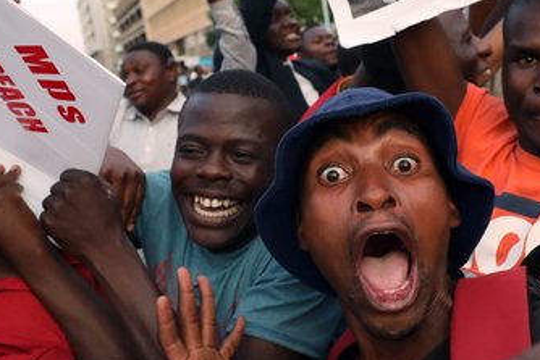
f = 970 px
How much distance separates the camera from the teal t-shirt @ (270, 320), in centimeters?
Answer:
151.9
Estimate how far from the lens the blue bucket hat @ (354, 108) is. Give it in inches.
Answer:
51.7
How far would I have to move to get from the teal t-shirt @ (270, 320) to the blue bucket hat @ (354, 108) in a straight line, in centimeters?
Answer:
37.8
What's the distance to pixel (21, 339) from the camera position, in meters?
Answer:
1.510
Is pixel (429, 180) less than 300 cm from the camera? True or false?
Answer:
true
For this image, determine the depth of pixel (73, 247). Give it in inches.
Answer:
63.8
